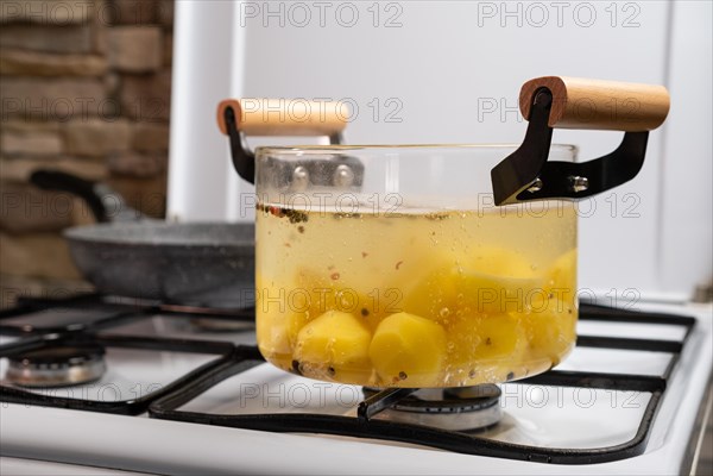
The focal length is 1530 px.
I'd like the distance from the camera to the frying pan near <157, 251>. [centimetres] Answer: Maybe 125.8cm.
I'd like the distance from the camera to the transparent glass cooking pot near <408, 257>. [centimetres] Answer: Maybe 95.1cm.
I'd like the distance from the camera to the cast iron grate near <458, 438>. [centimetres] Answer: Maybe 92.9cm.
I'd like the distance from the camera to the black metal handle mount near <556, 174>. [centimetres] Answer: Maybe 95.5cm.
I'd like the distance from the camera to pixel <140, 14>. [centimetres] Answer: Maybe 173.4cm.
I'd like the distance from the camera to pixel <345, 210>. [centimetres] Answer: Maybe 96.7cm.
